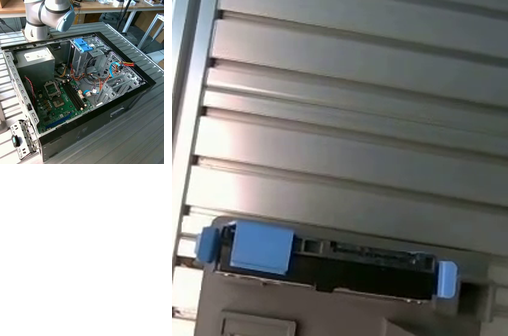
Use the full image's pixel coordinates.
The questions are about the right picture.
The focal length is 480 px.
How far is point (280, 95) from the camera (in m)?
0.38
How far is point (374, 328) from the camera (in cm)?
36.7
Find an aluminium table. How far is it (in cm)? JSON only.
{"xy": [419, 100], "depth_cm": 38.4}
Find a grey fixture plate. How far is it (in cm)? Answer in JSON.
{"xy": [334, 318], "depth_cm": 36.6}
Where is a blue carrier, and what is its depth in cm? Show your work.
Pixel: (263, 248)
Opposite edges: (197, 239), (456, 287)
Size in the image = sqrt((456 - 197)^2 + (287 - 239)^2) = 263 px
True size ≈ 11.6 cm
Depth = focal length * true size / size in the image = 480 * 11.6 / 263 = 21.2 cm
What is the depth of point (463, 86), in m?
0.39
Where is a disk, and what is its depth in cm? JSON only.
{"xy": [322, 266], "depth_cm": 22.0}
